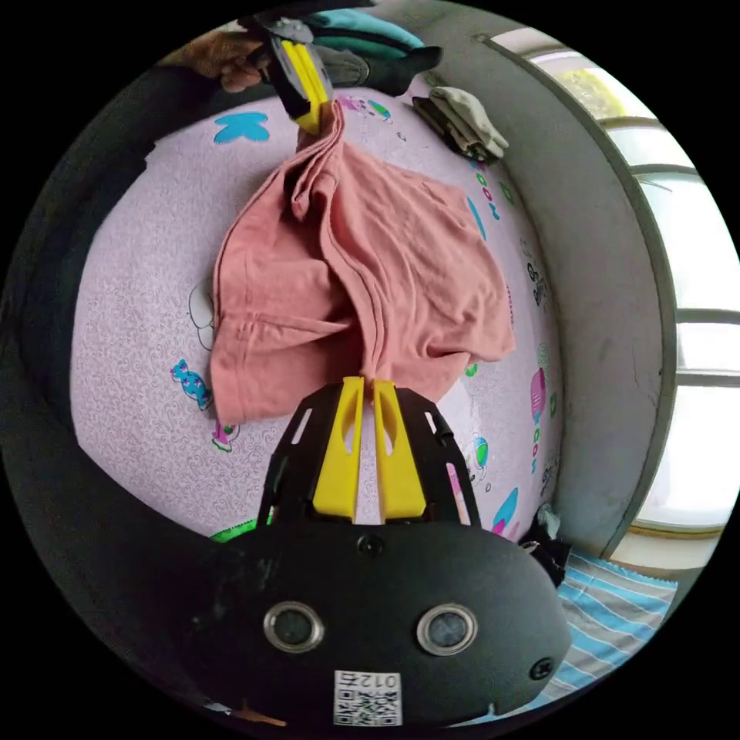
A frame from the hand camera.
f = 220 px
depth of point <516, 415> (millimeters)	563
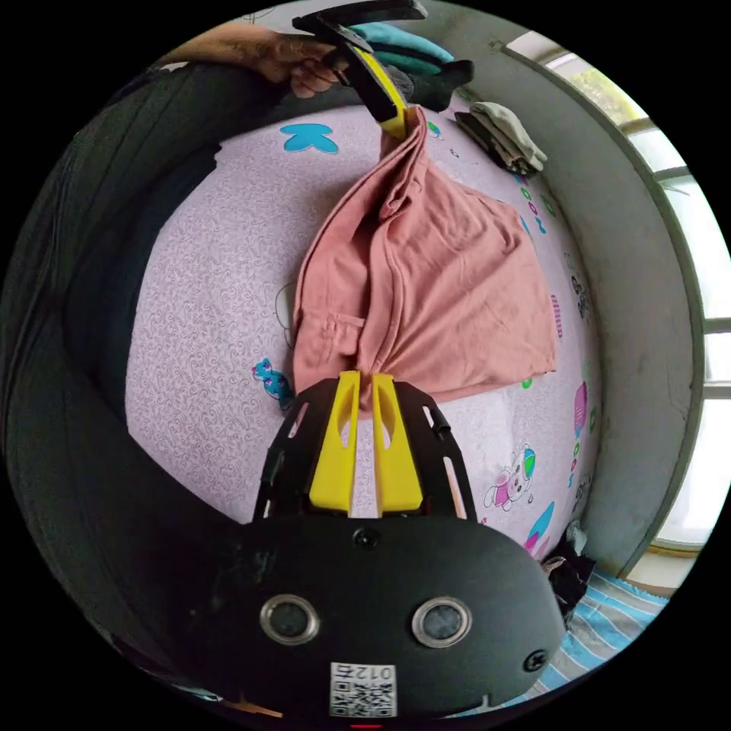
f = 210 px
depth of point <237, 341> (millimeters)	217
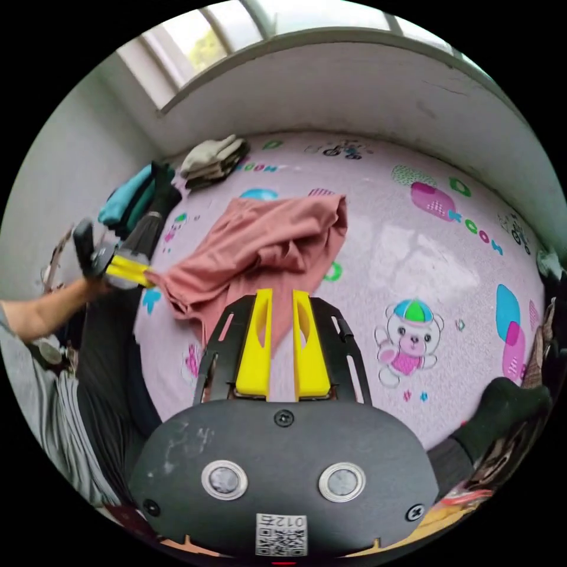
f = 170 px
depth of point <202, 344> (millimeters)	399
